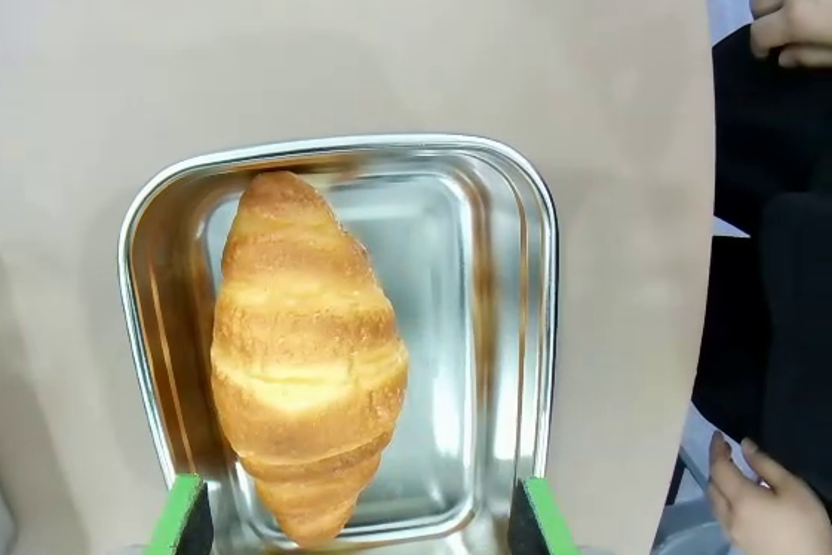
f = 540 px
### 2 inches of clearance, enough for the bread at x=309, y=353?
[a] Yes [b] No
[b]

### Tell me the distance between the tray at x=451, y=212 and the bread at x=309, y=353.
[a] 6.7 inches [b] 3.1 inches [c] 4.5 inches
[b]

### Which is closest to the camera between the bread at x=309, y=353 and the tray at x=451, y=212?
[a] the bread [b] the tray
[a]

